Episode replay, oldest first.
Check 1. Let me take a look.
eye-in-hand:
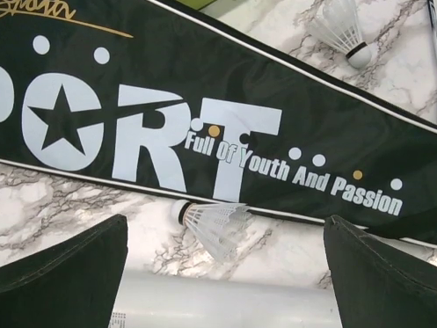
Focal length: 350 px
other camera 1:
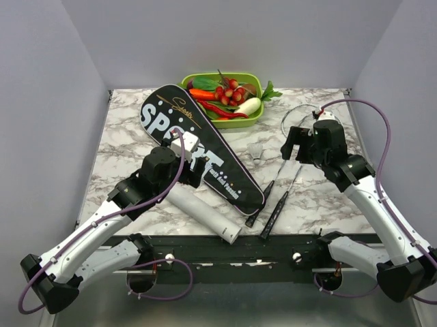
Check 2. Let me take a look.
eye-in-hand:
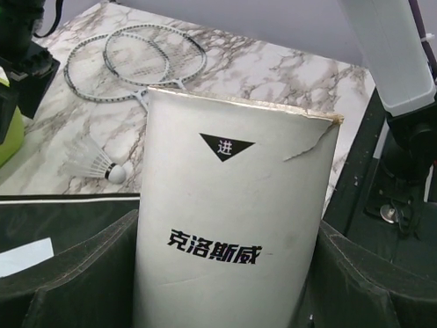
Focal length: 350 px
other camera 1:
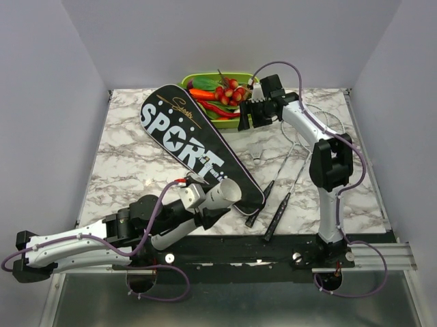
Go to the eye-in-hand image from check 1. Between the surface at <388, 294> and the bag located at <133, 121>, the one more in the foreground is the surface at <388, 294>.
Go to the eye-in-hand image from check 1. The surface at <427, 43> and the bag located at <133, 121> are 36.2 cm apart.
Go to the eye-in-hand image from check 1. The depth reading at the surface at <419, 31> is 41.5 cm.
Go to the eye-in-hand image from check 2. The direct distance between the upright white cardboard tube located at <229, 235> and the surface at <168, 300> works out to 2.7 cm.
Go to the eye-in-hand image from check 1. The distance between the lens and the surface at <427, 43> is 40.9 cm.
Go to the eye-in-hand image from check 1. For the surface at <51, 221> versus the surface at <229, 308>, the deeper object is the surface at <51, 221>.
